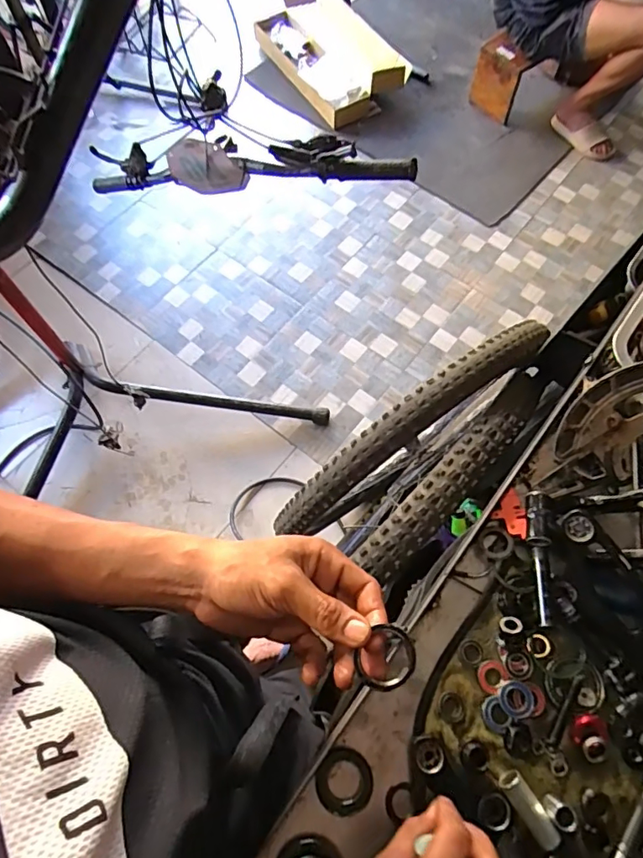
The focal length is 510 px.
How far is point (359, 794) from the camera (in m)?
0.428
